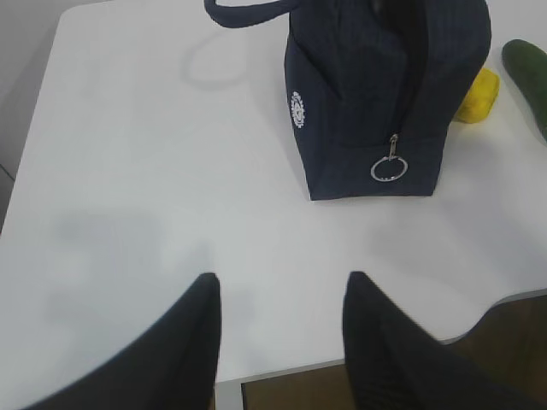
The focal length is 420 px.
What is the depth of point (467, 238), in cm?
37.8
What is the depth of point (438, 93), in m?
0.30
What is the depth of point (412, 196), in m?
0.41
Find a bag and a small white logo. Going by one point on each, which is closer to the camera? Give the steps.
Bag: pixel (380, 72), depth ≈ 29.6 cm
Small white logo: pixel (297, 104), depth ≈ 40.3 cm
Depths: 29.6 < 40.3
Closer to the camera: bag
